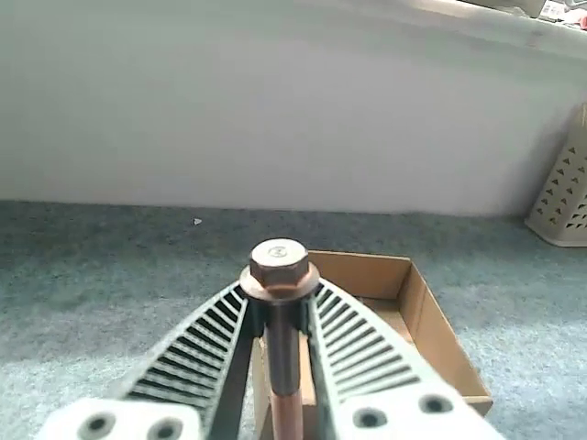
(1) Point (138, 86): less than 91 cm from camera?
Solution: yes
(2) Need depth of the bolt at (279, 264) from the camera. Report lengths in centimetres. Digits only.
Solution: 11.0
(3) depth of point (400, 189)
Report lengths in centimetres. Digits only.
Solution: 56.9
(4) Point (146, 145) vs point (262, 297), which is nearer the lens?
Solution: point (262, 297)
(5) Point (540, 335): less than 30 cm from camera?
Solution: no
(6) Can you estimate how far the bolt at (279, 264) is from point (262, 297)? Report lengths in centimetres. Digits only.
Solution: 1.0
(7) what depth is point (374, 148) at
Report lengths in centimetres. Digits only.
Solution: 52.2
